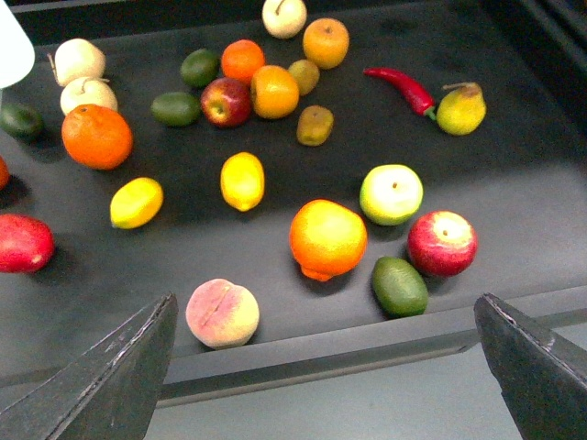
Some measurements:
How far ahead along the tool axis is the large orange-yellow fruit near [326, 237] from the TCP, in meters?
Estimated 0.28 meters.
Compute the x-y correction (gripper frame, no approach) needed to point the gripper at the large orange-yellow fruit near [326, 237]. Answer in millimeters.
It's 30 millimeters to the right and 156 millimeters down in the gripper's frame.
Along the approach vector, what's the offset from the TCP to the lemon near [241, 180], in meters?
0.39 meters in the pointing direction.
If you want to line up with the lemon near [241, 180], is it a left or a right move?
Confirmed: left.
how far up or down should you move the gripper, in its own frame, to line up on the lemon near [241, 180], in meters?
The gripper's vertical error to the lemon near [241, 180], expressed in its own frame, is 0.13 meters down.
